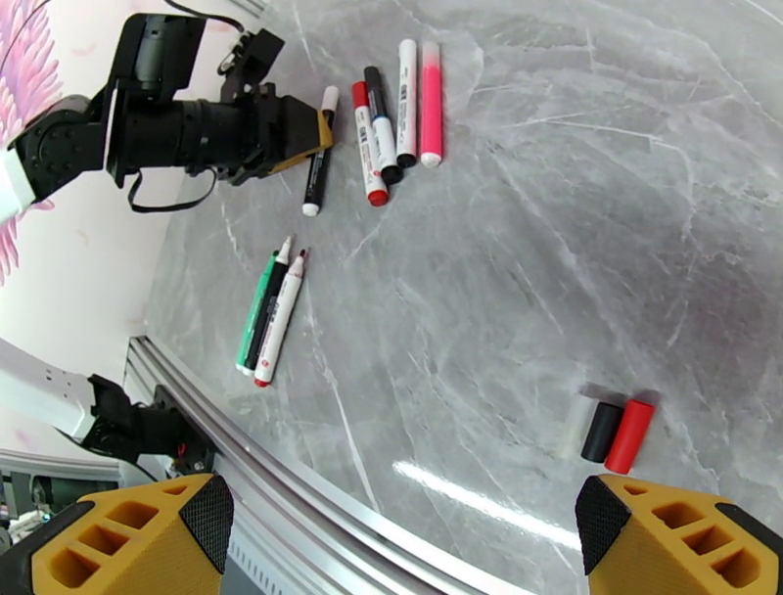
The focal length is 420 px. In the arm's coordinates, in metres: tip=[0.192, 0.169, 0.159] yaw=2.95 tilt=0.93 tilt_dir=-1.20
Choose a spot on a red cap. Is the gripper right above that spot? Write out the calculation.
Red cap: pixel (360, 87)
Where the gripper would land: (564, 444)
Offset right in the picture ≈ -0.143 m
Offset up in the picture ≈ 0.313 m
Picture right, in the arm's axes = (cos(yaw), sin(yaw)) = (cos(2.95), sin(2.95)) = (-0.982, 0.190)
Picture up, in the arm's axes = (-sin(yaw), cos(yaw)) = (-0.190, -0.982)
Move = offset right × picture right + offset up × picture up = -0.143 × (-0.982, 0.190) + 0.313 × (-0.190, -0.982) = (0.081, -0.335) m
Goal = tip + move = (0.192, 0.169) + (0.081, -0.335) = (0.273, -0.166) m
Length of the move = √(0.081² + (-0.335)²) = 0.345 m
Lined up (within 0.02 m)? 0.345 ≥ 0.02, so no
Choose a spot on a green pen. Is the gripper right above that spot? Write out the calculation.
Green pen: pixel (267, 271)
Where the gripper would land: (564, 444)
Offset right in the picture ≈ -0.260 m
Offset up in the picture ≈ 0.151 m
Picture right, in the arm's axes = (cos(yaw), sin(yaw)) = (cos(2.95), sin(2.95)) = (-0.982, 0.190)
Picture up, in the arm's axes = (-sin(yaw), cos(yaw)) = (-0.190, -0.982)
Move = offset right × picture right + offset up × picture up = -0.260 × (-0.982, 0.190) + 0.151 × (-0.190, -0.982) = (0.227, -0.198) m
Goal = tip + move = (0.192, 0.169) + (0.227, -0.198) = (0.419, -0.029) m
Length of the move = √(0.227² + (-0.198)²) = 0.301 m
Lined up (within 0.02 m)? 0.301 ≥ 0.02, so no
